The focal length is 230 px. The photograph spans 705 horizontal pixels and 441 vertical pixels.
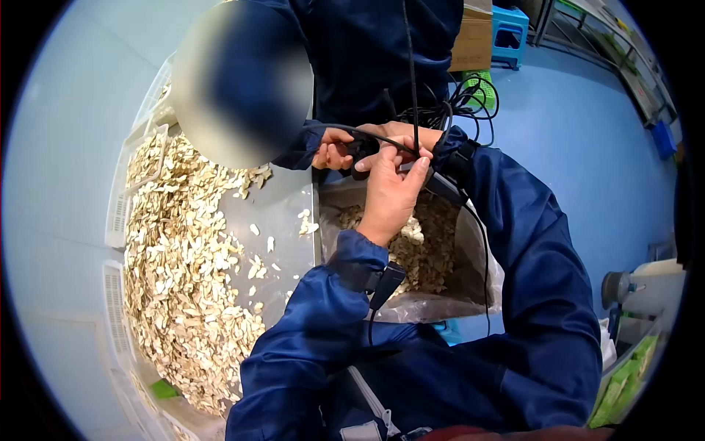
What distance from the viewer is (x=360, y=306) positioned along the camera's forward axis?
26.8 cm

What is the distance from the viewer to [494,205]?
0.25 meters

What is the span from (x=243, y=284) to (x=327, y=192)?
1.191 feet

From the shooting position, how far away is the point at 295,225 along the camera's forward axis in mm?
507

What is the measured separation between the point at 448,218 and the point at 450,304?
48.1cm

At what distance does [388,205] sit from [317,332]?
0.572ft

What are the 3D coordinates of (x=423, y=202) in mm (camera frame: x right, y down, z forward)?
(296, -40, 831)

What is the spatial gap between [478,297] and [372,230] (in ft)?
1.40

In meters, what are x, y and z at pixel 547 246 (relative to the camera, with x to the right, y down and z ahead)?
(0.229, 0.038, 0.179)

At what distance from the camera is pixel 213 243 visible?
0.55 m

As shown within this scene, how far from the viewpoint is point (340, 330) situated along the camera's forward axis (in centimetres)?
24.6

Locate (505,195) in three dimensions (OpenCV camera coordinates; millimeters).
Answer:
(206, -22, 241)

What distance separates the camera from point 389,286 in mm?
291

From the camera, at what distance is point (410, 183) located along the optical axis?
0.897 ft

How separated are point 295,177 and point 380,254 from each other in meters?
0.34

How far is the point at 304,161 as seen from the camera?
17.24 inches

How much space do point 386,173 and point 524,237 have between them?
0.641 ft

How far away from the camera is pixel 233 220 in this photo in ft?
1.84
